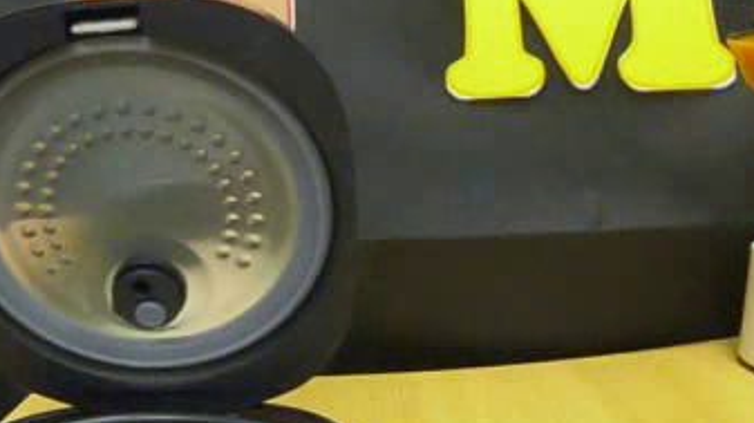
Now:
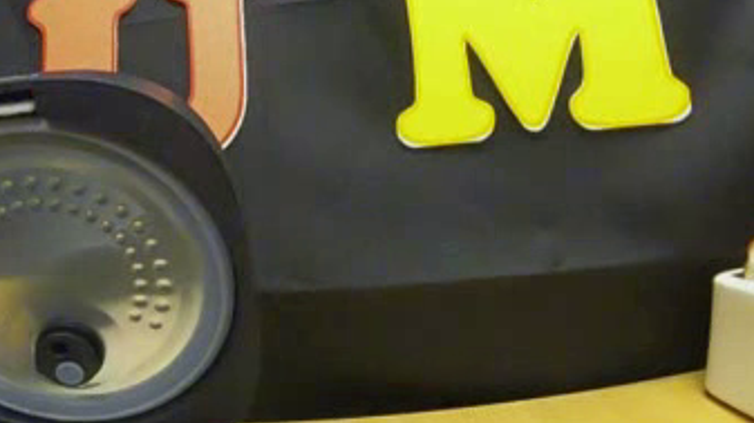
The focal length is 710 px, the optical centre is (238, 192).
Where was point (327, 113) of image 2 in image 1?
[376, 61]
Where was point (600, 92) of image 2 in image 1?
[649, 54]
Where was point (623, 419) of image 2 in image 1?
[662, 383]
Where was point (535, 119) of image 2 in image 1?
[584, 77]
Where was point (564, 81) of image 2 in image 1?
[614, 41]
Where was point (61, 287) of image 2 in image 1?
[146, 221]
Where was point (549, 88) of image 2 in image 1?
[599, 47]
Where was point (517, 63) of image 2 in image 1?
[568, 21]
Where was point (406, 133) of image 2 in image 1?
[455, 84]
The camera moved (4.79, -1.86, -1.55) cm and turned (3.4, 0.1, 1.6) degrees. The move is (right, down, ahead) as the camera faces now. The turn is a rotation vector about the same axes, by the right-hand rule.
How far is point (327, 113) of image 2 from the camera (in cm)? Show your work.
Match in image 1: (376, 61)
Lens distortion: too large to triangulate
Depth ≈ 79.0 cm
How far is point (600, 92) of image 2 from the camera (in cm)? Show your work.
Match in image 1: (649, 54)
Lens distortion: too large to triangulate
Depth ≈ 69.0 cm
